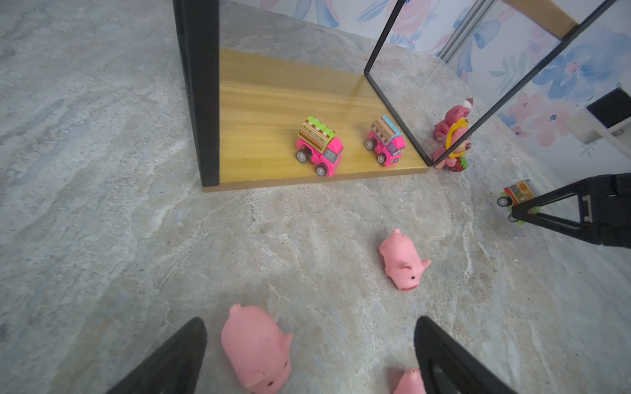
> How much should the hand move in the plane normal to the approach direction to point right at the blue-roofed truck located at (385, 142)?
Right by 9 centimeters, up by 3 centimeters
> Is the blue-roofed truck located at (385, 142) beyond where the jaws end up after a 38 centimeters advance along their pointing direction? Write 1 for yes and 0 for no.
0
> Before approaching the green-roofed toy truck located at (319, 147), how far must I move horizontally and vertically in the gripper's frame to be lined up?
Right by 1 centimeter and up by 4 centimeters
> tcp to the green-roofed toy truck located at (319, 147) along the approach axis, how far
15 centimeters
